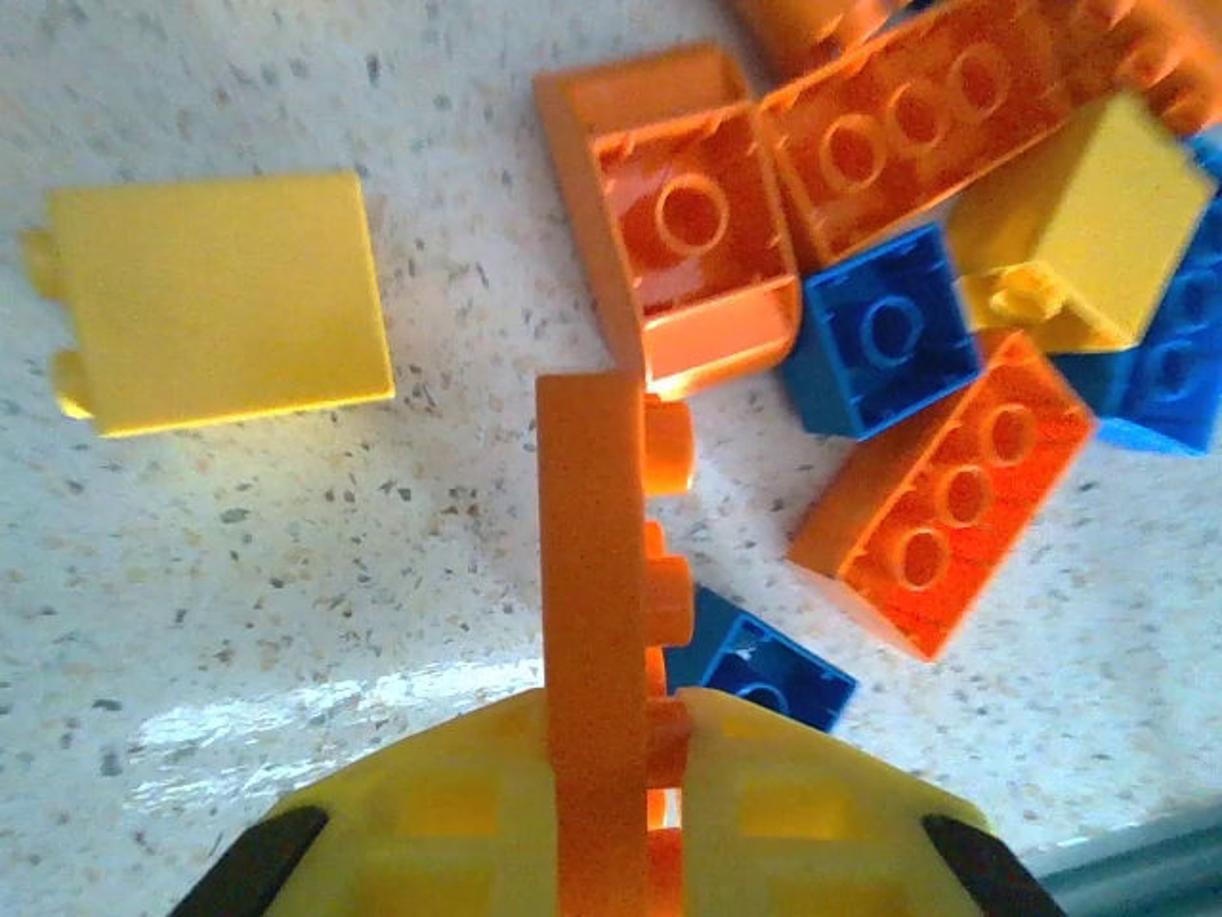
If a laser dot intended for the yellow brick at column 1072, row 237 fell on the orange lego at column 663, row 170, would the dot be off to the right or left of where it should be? left
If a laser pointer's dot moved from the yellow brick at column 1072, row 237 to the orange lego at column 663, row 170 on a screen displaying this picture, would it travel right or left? left
